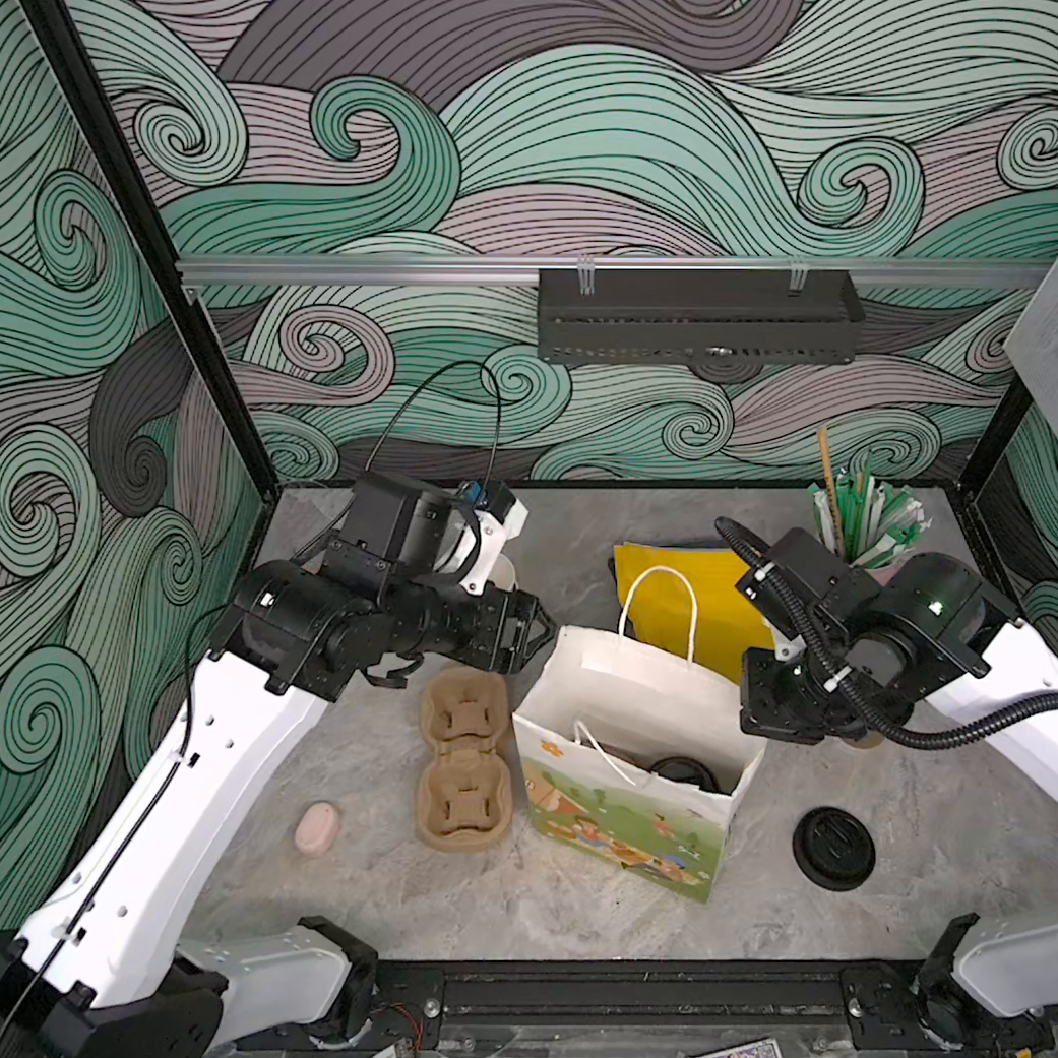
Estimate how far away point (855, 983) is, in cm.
75.4
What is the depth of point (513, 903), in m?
0.821
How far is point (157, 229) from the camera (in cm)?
91.8
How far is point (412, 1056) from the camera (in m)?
0.712
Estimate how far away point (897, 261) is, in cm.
97.4
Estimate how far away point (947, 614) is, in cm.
44.4
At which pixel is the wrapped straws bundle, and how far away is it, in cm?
(845, 503), 95.4 cm
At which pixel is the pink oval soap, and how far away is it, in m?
(317, 826), 0.840 m
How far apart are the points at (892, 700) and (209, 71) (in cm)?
104.5
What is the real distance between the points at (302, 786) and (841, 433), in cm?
95.1
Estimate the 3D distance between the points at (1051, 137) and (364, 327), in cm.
89.9
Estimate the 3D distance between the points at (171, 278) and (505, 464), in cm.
53.5
